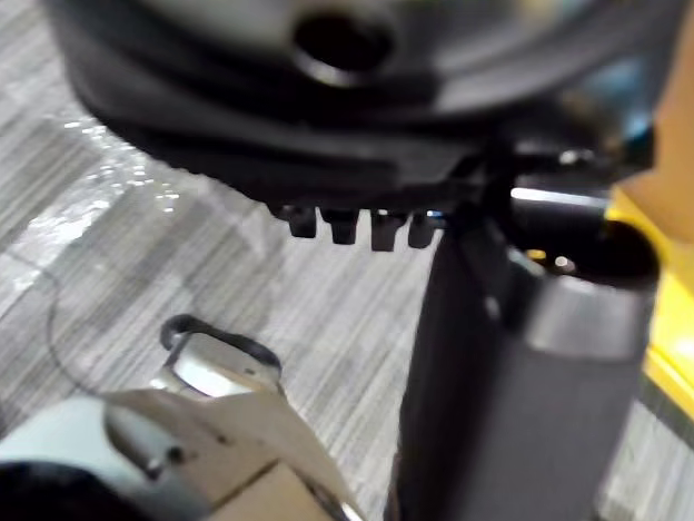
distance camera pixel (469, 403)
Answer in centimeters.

5.5 centimeters.

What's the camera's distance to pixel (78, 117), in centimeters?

56.0 centimeters.

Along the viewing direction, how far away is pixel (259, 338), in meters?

0.592 meters.

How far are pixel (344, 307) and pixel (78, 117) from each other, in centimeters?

53.2 centimeters.

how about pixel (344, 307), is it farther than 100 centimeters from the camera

No.

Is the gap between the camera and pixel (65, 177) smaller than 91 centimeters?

Yes.

